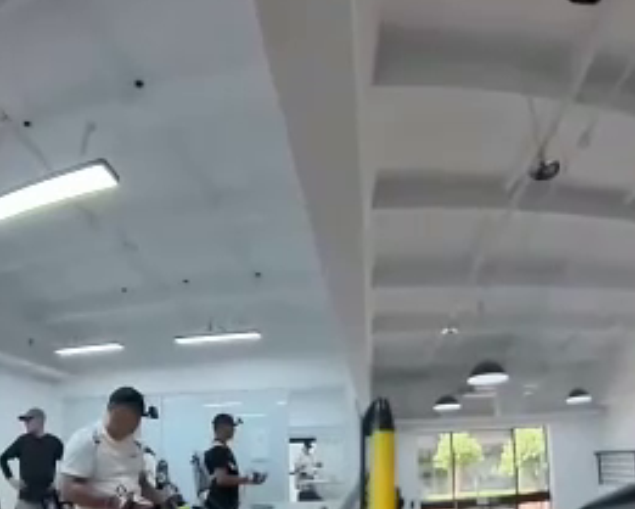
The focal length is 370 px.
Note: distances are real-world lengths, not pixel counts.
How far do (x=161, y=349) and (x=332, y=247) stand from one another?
479.9cm

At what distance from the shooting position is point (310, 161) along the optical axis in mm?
1269

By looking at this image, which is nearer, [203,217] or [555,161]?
[555,161]

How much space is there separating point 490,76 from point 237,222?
276.1 centimetres

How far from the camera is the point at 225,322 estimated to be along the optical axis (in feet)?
18.849

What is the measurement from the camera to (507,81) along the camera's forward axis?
92.85 inches

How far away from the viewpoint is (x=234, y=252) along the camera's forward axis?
459.7 centimetres

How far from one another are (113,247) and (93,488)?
3.290 meters

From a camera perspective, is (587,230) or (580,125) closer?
(580,125)

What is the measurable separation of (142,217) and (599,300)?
653.8 cm

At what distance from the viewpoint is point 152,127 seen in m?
2.950

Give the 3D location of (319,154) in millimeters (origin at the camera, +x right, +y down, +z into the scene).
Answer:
(5, -322, 1243)

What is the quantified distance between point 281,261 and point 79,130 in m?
2.683

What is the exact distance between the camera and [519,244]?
14.194 feet

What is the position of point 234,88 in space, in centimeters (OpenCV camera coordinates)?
(-58.8, -119.0, 272.1)

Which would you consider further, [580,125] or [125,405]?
[580,125]

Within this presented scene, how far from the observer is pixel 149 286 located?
514.6cm

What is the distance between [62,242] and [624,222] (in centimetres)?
624.0

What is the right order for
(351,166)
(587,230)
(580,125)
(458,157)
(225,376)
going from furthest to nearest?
1. (225,376)
2. (587,230)
3. (458,157)
4. (580,125)
5. (351,166)

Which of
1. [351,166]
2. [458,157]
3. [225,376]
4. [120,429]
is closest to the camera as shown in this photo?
[351,166]

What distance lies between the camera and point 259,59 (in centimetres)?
252.5

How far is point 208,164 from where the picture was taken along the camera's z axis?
3.354m

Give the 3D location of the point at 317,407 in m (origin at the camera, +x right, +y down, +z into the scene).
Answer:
(-0.037, 2.154, 4.917)
